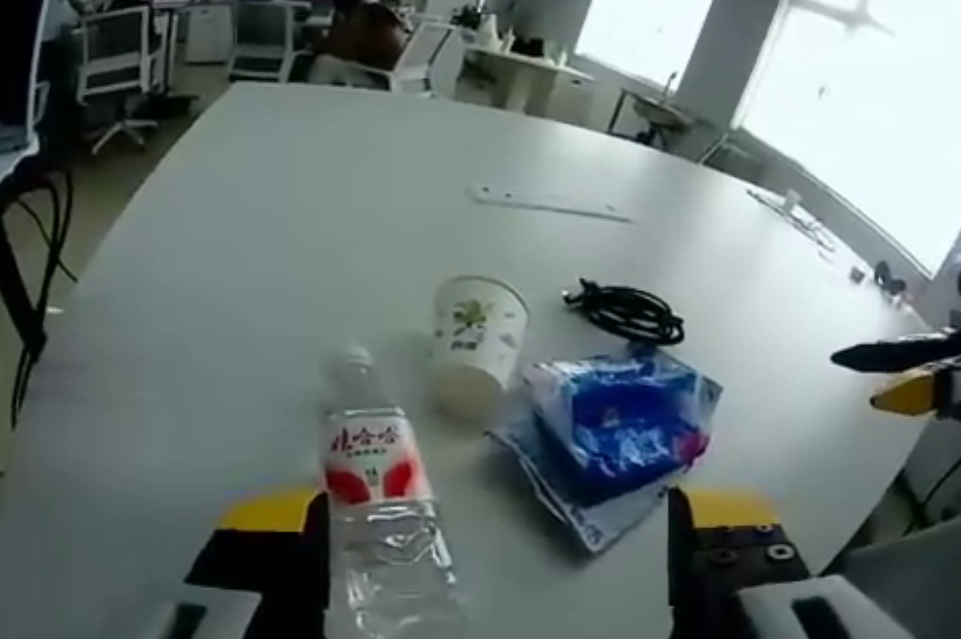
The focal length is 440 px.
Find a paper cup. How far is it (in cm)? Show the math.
Location: (479, 310)
Endpoints: (475, 420), (483, 278)
Size in the image = √((483 − 475)² + (420 − 278)²) = 142 px
Physical size ≈ 10.0 cm
Depth = focal length × physical size / size in the image = 440 × 10.0 / 142 = 31.0 cm
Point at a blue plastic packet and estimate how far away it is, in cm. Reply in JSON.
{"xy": [632, 417], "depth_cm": 30.2}
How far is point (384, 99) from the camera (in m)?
0.909
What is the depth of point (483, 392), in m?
0.274
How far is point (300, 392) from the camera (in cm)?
26.5
